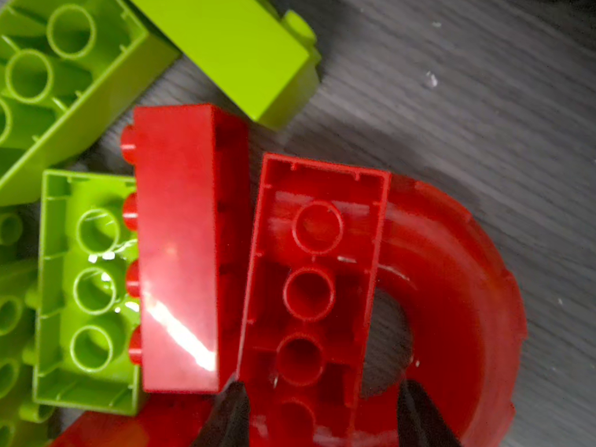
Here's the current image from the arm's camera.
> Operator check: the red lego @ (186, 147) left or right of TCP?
left
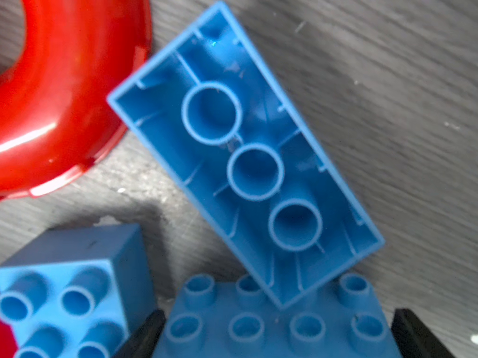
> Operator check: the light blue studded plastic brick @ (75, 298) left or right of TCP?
left
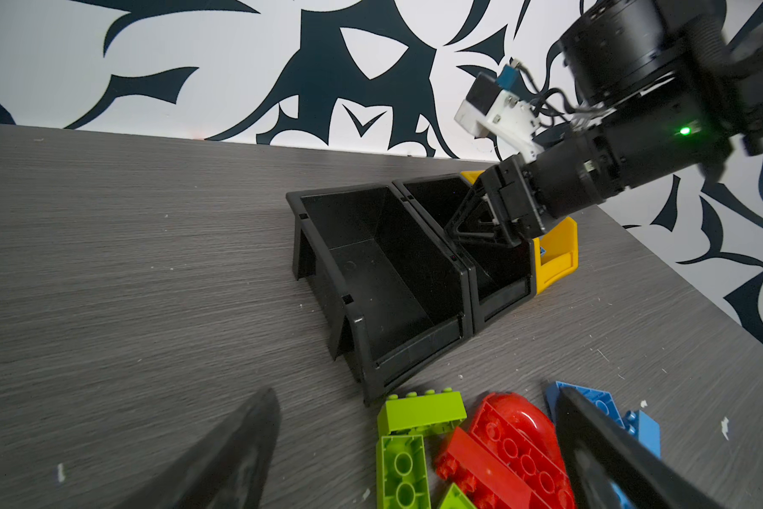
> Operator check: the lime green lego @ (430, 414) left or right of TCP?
right
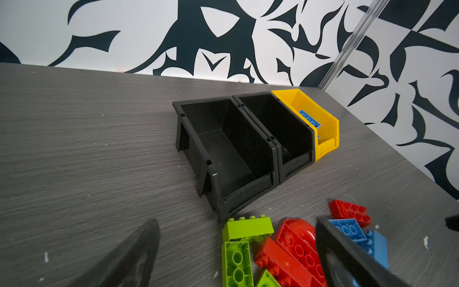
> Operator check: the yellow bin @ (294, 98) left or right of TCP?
right
